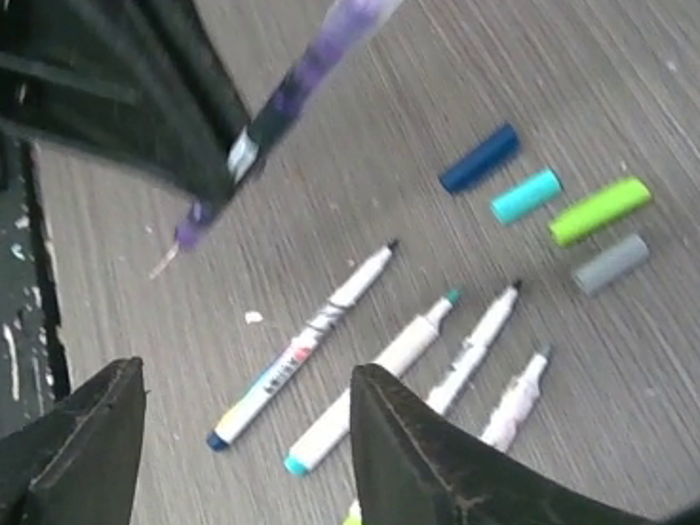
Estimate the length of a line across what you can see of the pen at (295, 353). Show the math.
True size ~ 13.5 cm
Endpoints: (211, 448), (396, 240)
Size in the image = sqrt((396 - 211)**2 + (448 - 240)**2) = 278 px
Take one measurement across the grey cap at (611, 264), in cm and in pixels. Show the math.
True size ~ 3.1 cm
Endpoints: (579, 285), (643, 244)
Size in the image = sqrt((643 - 579)**2 + (285 - 244)**2) = 76 px
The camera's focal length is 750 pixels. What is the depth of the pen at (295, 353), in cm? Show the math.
Distance from the camera = focal length * true size / size in the image = 750 * 13.5 / 278 = 36.4 cm
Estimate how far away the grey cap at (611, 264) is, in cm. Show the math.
Distance from the camera = focal length * true size / size in the image = 750 * 3.1 / 76 = 30.6 cm
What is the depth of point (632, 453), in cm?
29.3
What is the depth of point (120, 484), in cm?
12.8
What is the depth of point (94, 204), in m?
0.464
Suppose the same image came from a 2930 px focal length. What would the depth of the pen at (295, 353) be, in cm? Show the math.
Distance from the camera = focal length * true size / size in the image = 2930 * 13.5 / 278 = 142.3 cm
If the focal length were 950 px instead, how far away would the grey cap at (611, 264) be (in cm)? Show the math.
Distance from the camera = focal length * true size / size in the image = 950 * 3.1 / 76 = 38.8 cm
